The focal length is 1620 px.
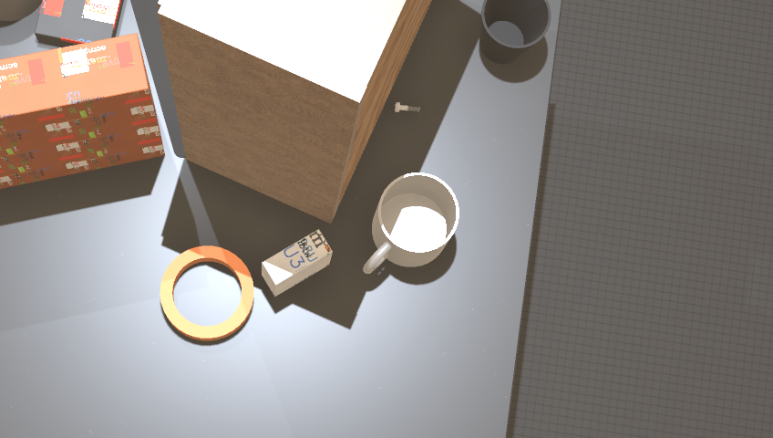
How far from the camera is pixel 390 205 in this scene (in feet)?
6.009

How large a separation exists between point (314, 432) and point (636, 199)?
1.094 meters

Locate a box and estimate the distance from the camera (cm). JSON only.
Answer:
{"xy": [296, 263], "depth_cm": 172.5}

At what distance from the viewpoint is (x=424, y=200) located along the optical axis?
1836 millimetres

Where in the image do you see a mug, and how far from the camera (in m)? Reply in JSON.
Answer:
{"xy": [413, 221], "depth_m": 1.830}

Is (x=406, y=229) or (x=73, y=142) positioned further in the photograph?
(x=406, y=229)

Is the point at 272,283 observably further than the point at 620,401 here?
No

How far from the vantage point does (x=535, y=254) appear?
2685mm

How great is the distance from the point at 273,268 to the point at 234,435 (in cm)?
19.7

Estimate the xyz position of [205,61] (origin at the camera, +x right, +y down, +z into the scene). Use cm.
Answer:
(-15.6, -13.5, 139.1)

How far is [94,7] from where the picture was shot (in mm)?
1823

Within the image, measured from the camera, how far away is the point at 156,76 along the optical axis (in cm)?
184.2

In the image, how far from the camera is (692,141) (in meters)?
2.743

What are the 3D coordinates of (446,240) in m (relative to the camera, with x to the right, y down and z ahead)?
(0.064, 0.023, 1.732)

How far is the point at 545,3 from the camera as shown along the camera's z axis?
178.9cm

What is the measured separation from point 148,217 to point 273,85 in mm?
486

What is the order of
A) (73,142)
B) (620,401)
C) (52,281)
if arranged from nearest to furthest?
(73,142) → (52,281) → (620,401)

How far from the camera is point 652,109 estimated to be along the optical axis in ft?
9.017

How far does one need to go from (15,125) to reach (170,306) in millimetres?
301
